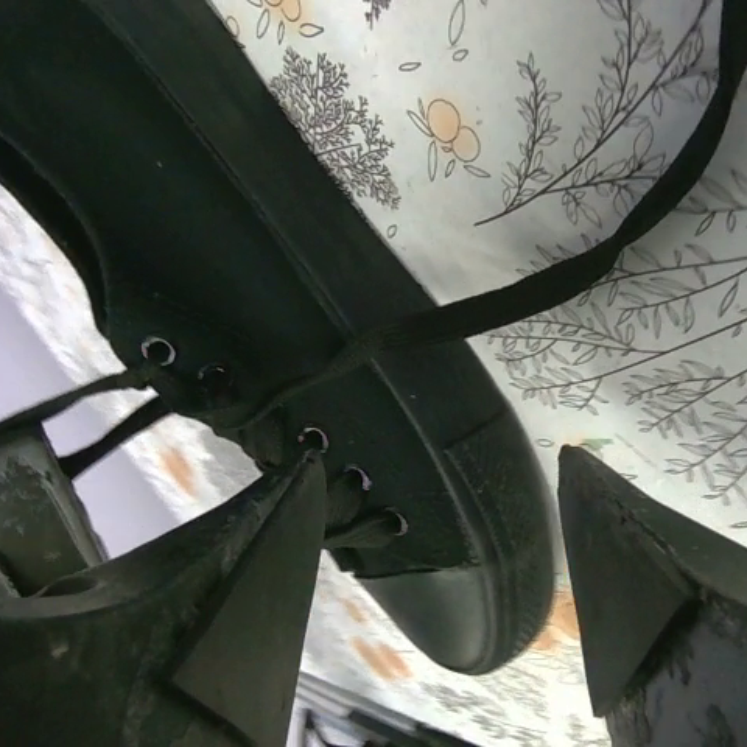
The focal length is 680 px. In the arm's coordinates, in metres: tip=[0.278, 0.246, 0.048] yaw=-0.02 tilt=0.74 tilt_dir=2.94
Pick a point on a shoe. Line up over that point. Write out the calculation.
Shoe: at (101, 100)
Spot straight below the gripper: (556, 364)
Gap right in the picture ≈ -0.118 m
Gap up in the picture ≈ 0.052 m
Picture right, in the arm's axes = (cos(yaw), sin(yaw)) = (cos(-0.02), sin(-0.02)) = (1.000, -0.020)
Picture up, in the arm's axes = (-sin(yaw), cos(yaw)) = (0.020, 1.000)
Move = gap right × picture right + gap up × picture up = -0.118 × (1.000, -0.020) + 0.052 × (0.020, 1.000) = (-0.117, 0.054) m
Goal = tip + move = (0.278, 0.246) + (-0.117, 0.054) = (0.161, 0.300) m
Length of the move = √((-0.117)² + 0.054²) = 0.129 m
Lined up to begin with (within 0.02 m)? 0.129 ≥ 0.02, so no
